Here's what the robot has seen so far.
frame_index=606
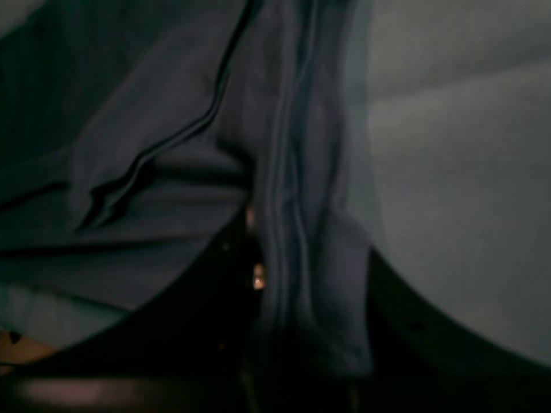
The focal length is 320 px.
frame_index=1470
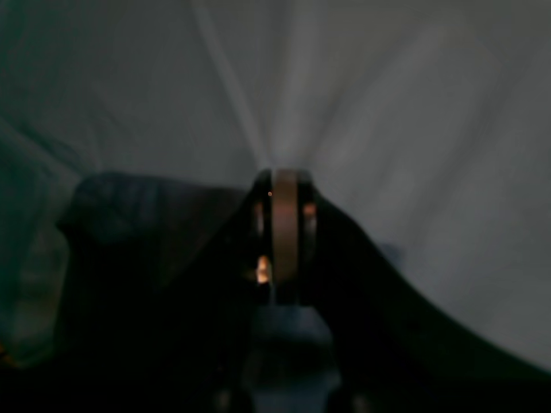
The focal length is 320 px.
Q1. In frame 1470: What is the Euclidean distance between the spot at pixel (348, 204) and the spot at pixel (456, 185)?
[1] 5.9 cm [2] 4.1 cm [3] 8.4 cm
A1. 1

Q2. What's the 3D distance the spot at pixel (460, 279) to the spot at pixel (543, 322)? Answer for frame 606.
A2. 2.7 cm

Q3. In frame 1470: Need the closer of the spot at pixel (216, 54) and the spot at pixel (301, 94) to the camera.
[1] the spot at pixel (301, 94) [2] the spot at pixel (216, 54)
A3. 1

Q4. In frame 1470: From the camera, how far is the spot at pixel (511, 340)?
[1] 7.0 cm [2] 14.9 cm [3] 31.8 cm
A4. 2

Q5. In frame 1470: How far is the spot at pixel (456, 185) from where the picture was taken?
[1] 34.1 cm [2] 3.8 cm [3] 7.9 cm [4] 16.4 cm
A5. 4

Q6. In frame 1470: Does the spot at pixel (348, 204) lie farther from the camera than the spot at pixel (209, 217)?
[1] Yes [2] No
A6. 2

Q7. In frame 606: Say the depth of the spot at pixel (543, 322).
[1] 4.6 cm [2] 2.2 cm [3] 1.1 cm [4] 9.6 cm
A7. 4

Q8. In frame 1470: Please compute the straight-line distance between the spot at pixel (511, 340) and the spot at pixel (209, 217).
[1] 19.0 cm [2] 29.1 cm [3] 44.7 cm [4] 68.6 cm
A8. 1

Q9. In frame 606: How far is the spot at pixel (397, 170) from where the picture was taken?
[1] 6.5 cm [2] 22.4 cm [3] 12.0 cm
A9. 3

